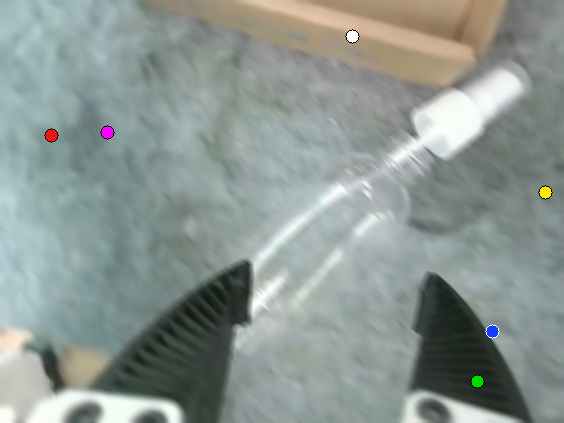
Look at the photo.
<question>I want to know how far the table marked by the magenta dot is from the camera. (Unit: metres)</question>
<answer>About 0.208 m</answer>
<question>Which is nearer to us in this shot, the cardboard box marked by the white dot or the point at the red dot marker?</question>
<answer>The cardboard box marked by the white dot</answer>
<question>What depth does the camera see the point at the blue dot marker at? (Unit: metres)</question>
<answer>About 0.187 m</answer>
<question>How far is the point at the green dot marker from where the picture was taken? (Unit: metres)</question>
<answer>About 0.083 m</answer>
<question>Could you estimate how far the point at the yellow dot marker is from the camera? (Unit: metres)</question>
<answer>About 0.178 m</answer>
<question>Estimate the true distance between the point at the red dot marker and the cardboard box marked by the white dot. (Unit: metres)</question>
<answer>About 0.168 m</answer>
